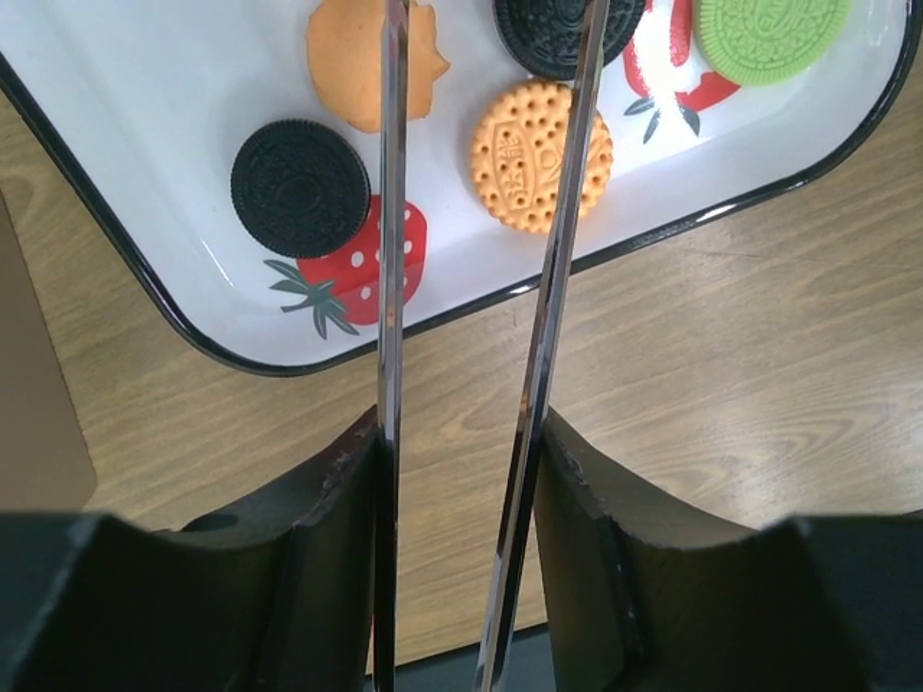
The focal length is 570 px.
- On a slide of this picture viewed from its printed side, which way from the black cookie seen at x=299, y=180 is the orange cookie seen at x=517, y=150, left or right?
= right
- If a scanner bar swept this photo starting at its right side, which would it pass over later, the orange cookie seen at x=517, y=150 or the black cookie seen at x=299, y=180?
= the black cookie
- If I flick the tray seen at x=142, y=94 sideways toward whichever left-or-right border of the image is closest, does it go right or left?
= left
- Suppose the tray seen at x=142, y=94 gets nudged to the left in the picture; would it end up more centred?
= no
